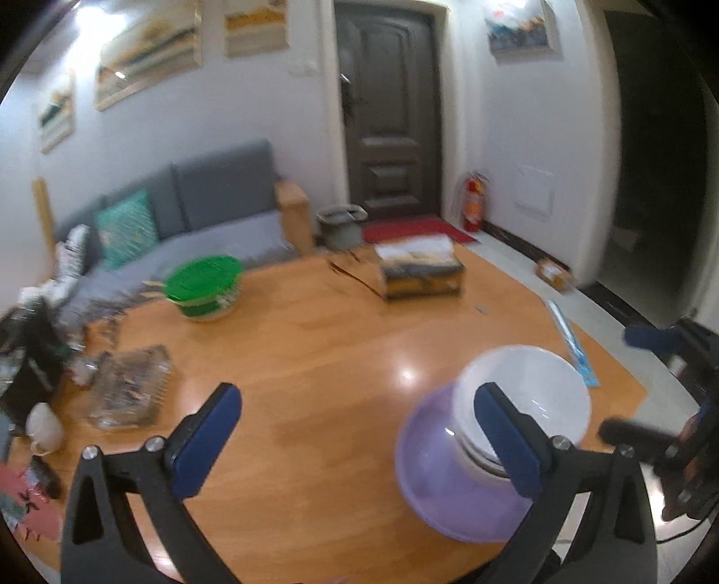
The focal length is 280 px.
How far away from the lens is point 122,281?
0.996 meters

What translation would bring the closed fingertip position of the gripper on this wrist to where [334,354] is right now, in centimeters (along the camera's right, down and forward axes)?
(-3.7, 4.2, 27.9)

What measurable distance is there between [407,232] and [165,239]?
1.732 m

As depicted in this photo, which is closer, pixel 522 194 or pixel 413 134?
pixel 522 194

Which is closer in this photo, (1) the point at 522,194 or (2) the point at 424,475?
(2) the point at 424,475

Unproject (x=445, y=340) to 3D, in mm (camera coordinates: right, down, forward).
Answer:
(136, 58, 416)

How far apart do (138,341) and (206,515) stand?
430 mm

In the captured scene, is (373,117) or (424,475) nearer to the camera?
(424,475)

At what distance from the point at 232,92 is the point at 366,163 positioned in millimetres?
1123

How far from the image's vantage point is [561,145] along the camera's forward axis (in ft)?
3.540

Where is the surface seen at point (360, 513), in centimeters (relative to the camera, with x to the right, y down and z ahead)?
(0.2, 20.7, 21.4)

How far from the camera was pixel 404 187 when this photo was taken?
2.110 metres

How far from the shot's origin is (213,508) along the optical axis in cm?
20.7

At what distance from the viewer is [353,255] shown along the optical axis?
0.656m

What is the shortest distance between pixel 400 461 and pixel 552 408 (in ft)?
0.475

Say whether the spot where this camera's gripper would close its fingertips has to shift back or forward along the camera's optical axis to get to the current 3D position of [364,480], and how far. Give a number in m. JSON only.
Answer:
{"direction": "forward", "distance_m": 0.115}

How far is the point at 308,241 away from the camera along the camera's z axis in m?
1.122

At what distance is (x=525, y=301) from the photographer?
48.4cm

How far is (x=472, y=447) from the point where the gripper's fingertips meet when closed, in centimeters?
11.4

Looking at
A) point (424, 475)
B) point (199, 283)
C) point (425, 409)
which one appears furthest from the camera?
point (199, 283)

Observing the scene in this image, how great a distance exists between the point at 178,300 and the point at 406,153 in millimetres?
2053

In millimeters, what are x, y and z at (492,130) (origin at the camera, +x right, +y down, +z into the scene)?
(978, -1271, 1544)

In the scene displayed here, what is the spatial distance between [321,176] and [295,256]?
0.852 meters

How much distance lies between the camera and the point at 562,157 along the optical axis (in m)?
1.112

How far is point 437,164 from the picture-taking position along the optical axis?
2063mm

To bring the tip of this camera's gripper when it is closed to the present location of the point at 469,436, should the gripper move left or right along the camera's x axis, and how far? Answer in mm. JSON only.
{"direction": "right", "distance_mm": 80}

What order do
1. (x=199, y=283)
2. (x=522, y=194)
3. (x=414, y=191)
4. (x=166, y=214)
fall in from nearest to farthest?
(x=199, y=283), (x=166, y=214), (x=522, y=194), (x=414, y=191)
